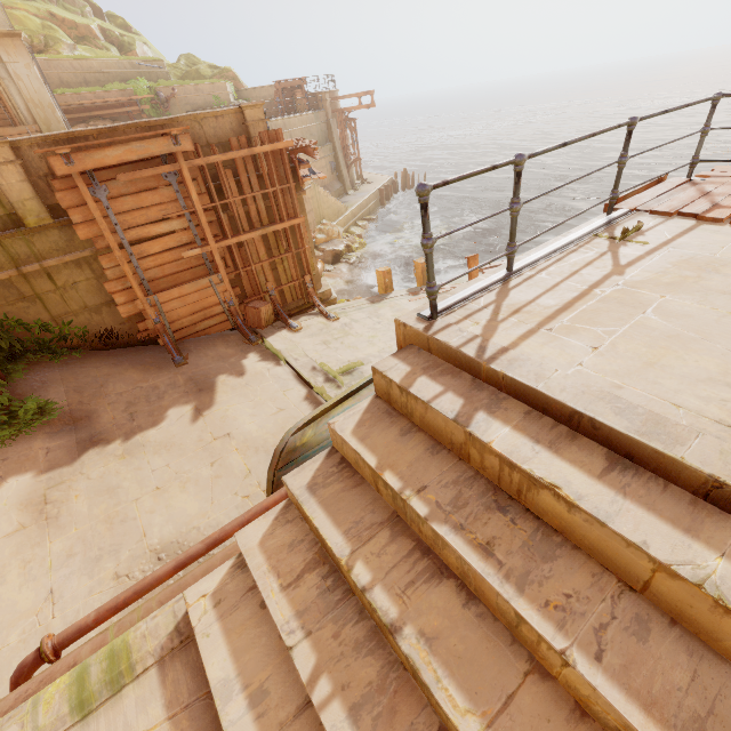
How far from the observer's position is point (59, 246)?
787cm

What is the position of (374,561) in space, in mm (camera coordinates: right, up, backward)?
(51, -1167, -2178)

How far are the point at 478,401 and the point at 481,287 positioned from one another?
1.30 metres

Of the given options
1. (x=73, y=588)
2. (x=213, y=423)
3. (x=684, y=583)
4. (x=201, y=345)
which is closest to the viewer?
(x=684, y=583)

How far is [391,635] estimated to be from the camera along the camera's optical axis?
6.15ft

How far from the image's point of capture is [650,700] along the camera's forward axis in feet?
4.53

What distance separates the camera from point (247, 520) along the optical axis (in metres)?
4.22

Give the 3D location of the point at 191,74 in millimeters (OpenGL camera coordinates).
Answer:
(-13619, 22729, -28578)

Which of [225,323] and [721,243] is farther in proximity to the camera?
[225,323]

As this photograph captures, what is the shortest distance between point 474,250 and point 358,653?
77.4 ft

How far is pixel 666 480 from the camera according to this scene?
177 centimetres

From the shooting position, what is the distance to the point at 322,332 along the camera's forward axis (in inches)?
408

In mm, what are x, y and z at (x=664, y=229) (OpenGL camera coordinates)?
(3168, 1448, -3877)

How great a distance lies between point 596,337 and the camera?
2.51 m

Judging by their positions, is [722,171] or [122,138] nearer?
[722,171]

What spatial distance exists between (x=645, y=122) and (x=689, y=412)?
3100 inches

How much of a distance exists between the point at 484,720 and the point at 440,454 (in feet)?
4.17

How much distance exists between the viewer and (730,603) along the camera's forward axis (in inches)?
53.3

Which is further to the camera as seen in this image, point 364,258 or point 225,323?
point 364,258

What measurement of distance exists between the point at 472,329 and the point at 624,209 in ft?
10.6

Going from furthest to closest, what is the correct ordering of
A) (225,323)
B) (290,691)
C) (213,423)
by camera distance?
(225,323), (213,423), (290,691)

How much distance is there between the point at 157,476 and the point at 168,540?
1.33 metres

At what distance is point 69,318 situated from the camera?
8.48 metres
